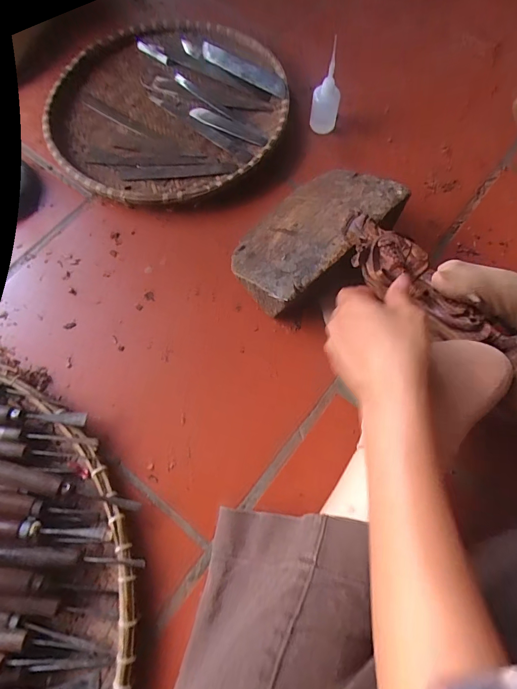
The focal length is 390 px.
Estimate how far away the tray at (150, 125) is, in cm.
56.7
